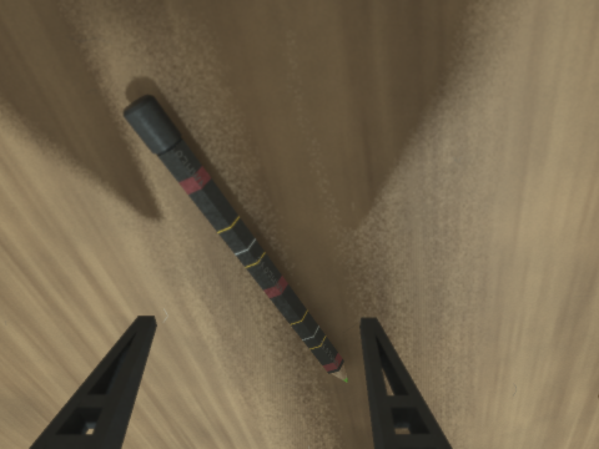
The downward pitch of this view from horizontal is 53°.
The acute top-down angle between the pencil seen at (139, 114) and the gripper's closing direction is 62°.
